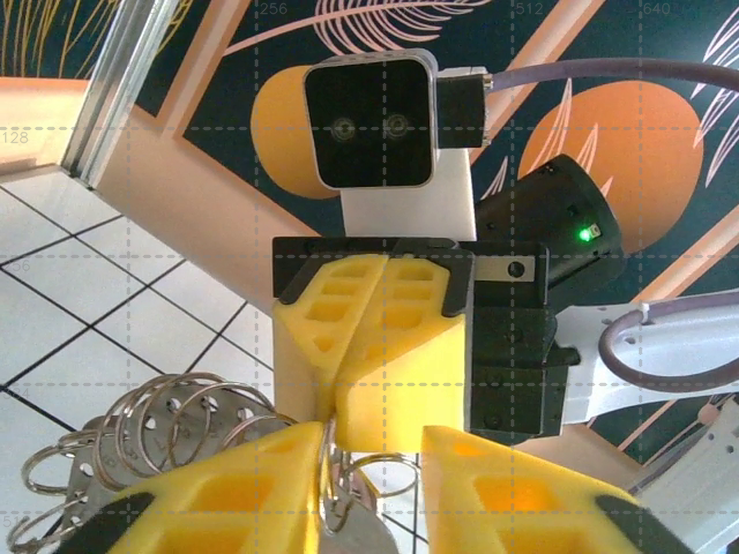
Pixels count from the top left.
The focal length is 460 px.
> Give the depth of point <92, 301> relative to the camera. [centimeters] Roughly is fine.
roughly 47 cm
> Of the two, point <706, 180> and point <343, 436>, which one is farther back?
point <706, 180>
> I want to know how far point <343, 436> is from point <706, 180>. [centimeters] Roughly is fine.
roughly 68 cm
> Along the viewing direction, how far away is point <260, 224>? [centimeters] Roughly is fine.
roughly 68 cm
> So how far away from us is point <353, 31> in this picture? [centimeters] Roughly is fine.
roughly 57 cm
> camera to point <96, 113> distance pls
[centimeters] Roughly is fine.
roughly 62 cm
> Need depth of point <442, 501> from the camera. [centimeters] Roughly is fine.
roughly 7 cm
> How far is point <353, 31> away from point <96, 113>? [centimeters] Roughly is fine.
roughly 37 cm
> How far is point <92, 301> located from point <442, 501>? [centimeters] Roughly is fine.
roughly 49 cm
